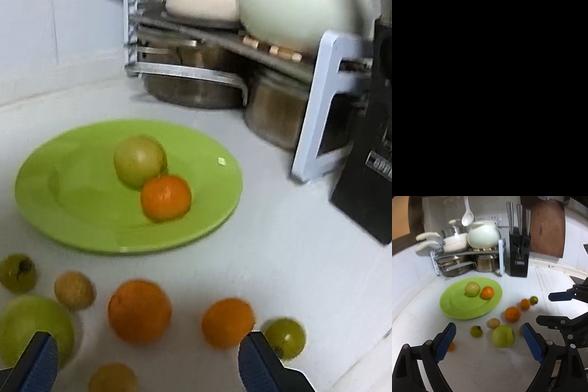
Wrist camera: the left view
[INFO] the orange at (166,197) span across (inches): 1.6
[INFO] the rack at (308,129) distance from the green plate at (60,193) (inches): 9.7
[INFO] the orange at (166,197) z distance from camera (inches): 10.7
